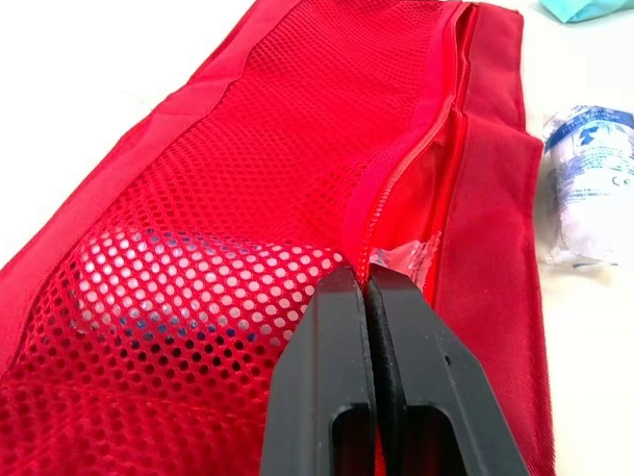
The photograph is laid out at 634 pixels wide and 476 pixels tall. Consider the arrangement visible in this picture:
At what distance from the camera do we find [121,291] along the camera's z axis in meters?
0.105

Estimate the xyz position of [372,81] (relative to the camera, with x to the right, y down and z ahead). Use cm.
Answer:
(2.5, -7.1, 18.7)

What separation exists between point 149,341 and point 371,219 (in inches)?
2.53

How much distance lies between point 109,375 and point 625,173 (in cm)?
19.1

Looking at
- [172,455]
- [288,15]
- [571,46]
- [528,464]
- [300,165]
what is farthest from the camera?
[571,46]

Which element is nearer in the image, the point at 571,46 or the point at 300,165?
the point at 300,165

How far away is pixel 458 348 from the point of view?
6.5 centimetres

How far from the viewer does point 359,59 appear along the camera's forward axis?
0.652 feet

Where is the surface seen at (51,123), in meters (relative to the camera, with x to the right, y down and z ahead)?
(-0.133, -0.057, 0.204)

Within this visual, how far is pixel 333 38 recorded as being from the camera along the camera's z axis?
20.7 centimetres

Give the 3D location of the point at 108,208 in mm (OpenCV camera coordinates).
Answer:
(-69, -10, 134)

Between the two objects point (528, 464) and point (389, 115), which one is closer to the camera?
point (528, 464)

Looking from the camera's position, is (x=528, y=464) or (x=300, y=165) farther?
(x=300, y=165)

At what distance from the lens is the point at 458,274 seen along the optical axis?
13.9 cm

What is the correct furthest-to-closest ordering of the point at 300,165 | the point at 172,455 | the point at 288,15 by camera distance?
1. the point at 288,15
2. the point at 300,165
3. the point at 172,455

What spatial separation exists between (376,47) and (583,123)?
103 mm

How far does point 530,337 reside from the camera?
13.4 cm

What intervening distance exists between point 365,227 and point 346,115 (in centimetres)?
7.8

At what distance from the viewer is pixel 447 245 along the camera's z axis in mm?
143

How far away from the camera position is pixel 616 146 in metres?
0.167

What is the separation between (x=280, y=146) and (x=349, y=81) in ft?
0.186

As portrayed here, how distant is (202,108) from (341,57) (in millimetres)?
73

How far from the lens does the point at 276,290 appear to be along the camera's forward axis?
3.98 inches
